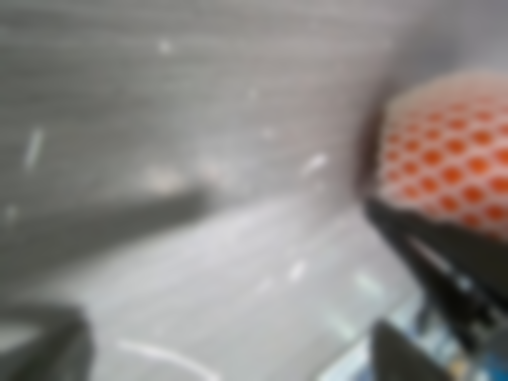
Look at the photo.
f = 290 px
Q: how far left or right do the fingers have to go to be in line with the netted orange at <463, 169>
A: Right: 10.4cm.
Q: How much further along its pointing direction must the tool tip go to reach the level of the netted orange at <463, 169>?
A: 5.0cm.
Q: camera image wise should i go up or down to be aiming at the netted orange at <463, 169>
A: Up.
